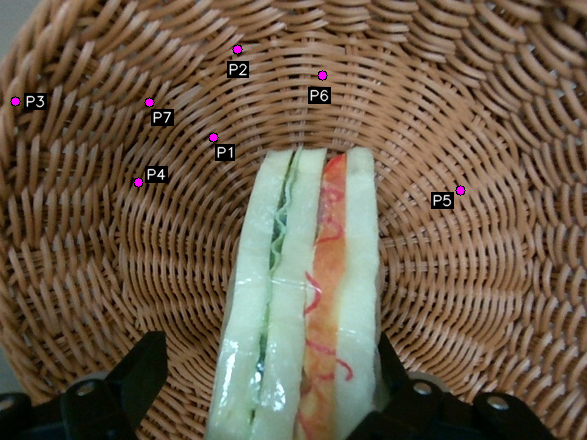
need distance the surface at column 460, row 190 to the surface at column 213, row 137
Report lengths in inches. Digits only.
4.7
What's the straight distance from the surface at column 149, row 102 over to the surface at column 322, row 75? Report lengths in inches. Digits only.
3.3
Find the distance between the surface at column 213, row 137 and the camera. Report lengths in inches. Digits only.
6.8
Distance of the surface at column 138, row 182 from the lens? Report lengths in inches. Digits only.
7.2
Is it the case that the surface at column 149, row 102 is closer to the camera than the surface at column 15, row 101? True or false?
False
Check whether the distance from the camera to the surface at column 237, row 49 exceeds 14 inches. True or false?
False
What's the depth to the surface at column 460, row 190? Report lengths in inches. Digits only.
6.5
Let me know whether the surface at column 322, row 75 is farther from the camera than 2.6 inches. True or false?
True
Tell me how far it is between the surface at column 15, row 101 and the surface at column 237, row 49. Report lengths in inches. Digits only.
3.6
